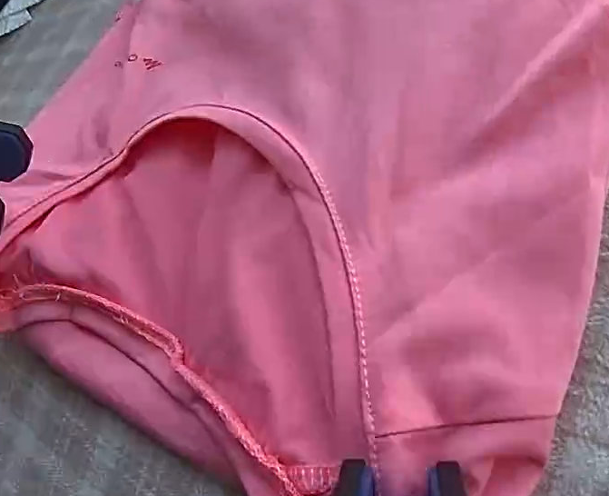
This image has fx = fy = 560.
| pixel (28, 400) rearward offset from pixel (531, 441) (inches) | 4 |
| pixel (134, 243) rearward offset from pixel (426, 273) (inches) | 2 |
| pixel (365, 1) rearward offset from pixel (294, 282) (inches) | 1 |
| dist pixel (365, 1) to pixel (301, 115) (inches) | 2 |
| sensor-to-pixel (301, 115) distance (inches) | 7 |
